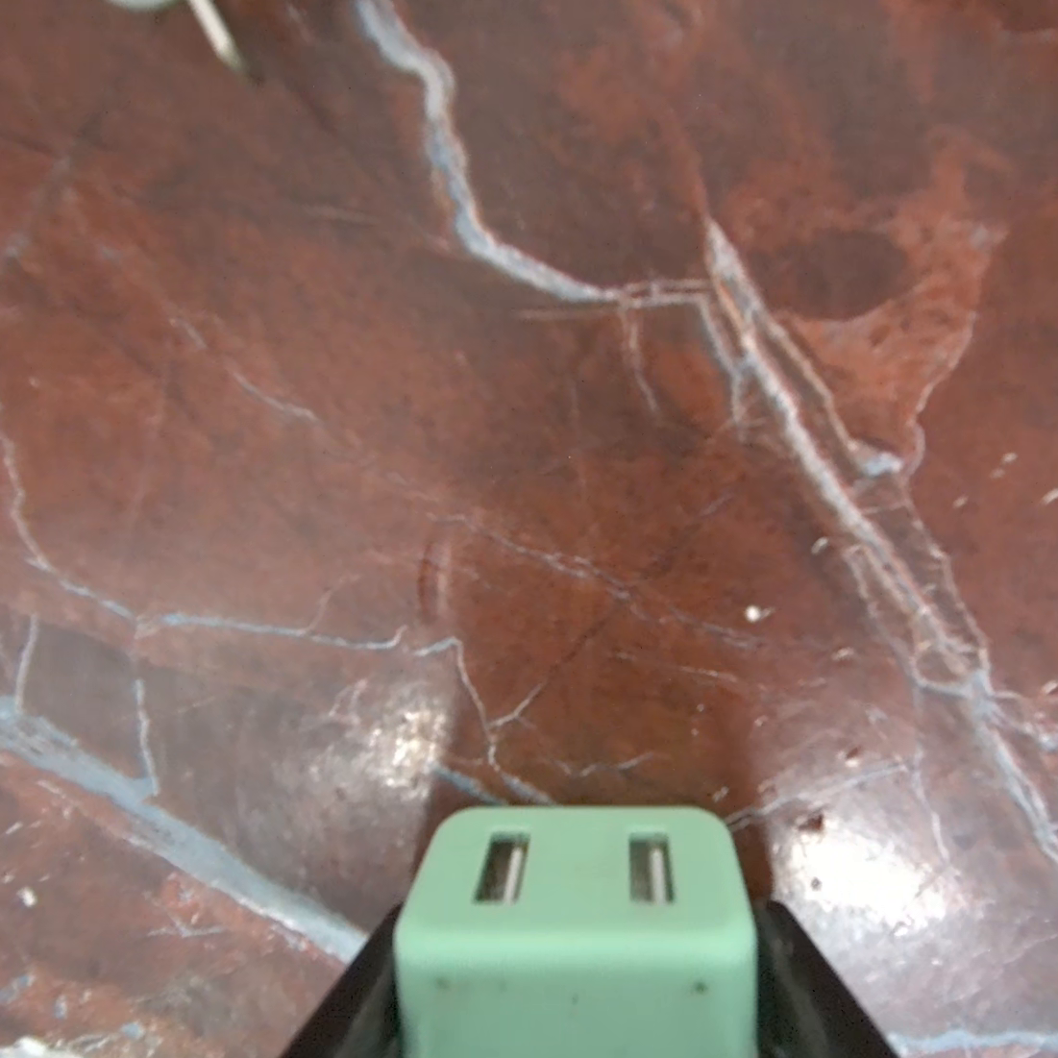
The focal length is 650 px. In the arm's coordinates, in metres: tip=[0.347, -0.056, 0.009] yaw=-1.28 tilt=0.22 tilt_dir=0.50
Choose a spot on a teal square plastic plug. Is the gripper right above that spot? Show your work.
Teal square plastic plug: at (576, 943)
Spot straight below the gripper: (583, 947)
Offset right in the image ≈ 0.000 m
Offset up in the image ≈ 0.020 m
Image right, in the arm's axes = (cos(yaw), sin(yaw)) = (cos(-1.28), sin(-1.28)) = (0.287, -0.958)
Image up, in the arm's axes = (-sin(yaw), cos(yaw)) = (0.958, 0.287)
Move = offset right × image right + offset up × image up = 0.000 × (0.287, -0.958) + 0.020 × (0.958, 0.287) = (0.019, 0.006) m
Goal = tip + move = (0.347, -0.056) + (0.019, 0.006) = (0.366, -0.050) m
Length of the move = √(0.019² + 0.006²) = 0.01992 m
Lined up (within 0.02 m)? 0.01992 < 0.02, so yes
